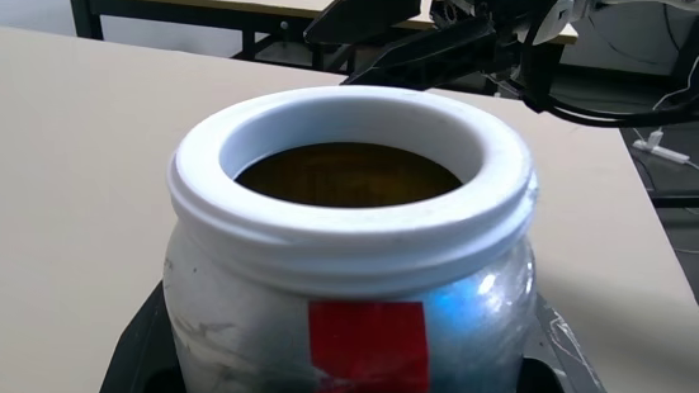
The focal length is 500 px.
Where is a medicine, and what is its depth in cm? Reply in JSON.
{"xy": [350, 271], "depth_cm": 6.4}
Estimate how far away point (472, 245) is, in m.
0.067
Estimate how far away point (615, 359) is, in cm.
28.7
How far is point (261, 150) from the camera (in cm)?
9.6
